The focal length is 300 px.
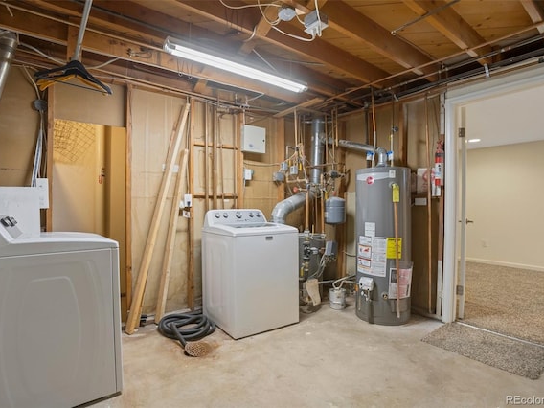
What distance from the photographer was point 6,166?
2.46 meters

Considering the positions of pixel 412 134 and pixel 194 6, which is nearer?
pixel 194 6

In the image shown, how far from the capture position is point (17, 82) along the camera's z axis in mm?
2511

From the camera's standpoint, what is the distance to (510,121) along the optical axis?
14.6ft

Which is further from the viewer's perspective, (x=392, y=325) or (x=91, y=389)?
(x=392, y=325)

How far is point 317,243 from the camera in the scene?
3647 millimetres

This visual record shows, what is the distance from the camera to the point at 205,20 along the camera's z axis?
236 cm

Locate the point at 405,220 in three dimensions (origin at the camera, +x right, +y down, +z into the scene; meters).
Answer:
(1.38, 0.18, 3.16)

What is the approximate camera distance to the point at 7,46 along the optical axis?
7.21 feet

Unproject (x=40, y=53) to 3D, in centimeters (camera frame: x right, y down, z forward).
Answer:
(-190, -123, 238)

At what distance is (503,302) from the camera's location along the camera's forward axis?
3.84 m

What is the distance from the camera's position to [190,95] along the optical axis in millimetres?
3367

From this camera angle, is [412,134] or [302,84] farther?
[412,134]

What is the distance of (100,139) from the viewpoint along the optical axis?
3.49 m

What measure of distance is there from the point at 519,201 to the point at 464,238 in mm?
3740

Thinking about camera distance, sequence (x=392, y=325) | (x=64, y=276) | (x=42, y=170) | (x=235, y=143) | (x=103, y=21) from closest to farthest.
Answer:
(x=64, y=276) < (x=103, y=21) < (x=42, y=170) < (x=392, y=325) < (x=235, y=143)

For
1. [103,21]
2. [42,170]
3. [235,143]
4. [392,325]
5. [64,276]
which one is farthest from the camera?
[235,143]

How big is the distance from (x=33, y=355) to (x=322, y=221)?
3.32 meters

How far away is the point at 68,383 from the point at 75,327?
1.10ft

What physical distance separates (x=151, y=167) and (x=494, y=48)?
11.5 ft

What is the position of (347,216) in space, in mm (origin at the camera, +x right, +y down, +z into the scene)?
(1031, 180, 4161)

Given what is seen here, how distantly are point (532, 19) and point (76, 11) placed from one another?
127 inches

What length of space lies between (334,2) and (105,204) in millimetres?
3083
